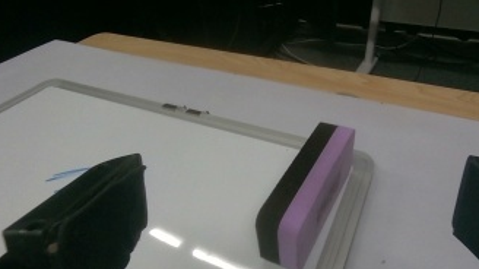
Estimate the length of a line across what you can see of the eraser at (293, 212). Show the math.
Real size ≈ 11.1 cm
Opposite edges: (270, 261), (336, 126)
Size in the image = √((336 − 270)² + (261 − 126)²) = 150 px
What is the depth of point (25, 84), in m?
0.47
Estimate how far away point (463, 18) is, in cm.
143.9
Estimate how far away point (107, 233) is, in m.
0.07
